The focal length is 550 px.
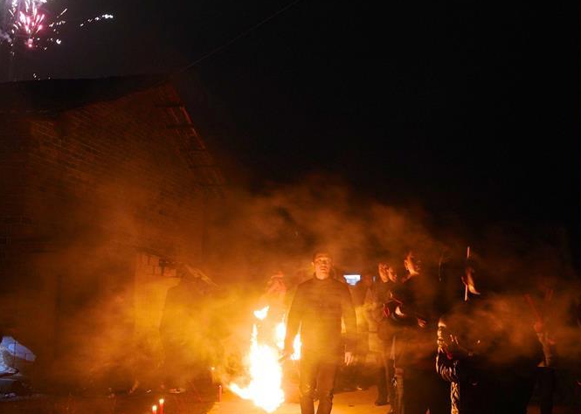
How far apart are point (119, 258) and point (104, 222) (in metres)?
2.38

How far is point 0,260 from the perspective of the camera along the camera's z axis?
12.0 meters

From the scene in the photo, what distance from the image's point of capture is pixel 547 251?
1379 centimetres

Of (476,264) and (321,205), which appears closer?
(476,264)

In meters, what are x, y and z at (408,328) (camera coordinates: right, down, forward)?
(1.05, 1.09, 4.78)

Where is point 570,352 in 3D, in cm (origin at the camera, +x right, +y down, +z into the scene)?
(457, 237, 855)

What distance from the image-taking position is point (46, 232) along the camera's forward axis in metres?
12.4

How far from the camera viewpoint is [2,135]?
12.2 meters

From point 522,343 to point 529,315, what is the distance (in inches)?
9.3

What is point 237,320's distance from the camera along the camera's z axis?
42.1 feet

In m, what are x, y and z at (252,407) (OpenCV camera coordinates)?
(-0.62, 3.34, 8.99)

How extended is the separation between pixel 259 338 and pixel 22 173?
6190 millimetres

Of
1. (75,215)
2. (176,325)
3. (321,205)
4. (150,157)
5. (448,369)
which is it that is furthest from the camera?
(321,205)

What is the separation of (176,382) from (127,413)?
2.20 m

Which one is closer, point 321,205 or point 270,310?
point 270,310

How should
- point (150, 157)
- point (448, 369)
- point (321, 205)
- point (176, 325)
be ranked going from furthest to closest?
1. point (321, 205)
2. point (150, 157)
3. point (176, 325)
4. point (448, 369)

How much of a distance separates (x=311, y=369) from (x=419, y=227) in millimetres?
14604

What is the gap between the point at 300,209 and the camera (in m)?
22.2

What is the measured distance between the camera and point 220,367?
38.7 feet

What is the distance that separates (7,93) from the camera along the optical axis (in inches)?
542

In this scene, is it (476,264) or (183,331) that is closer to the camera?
(476,264)

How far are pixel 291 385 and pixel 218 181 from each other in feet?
33.3

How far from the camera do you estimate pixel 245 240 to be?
2134 cm
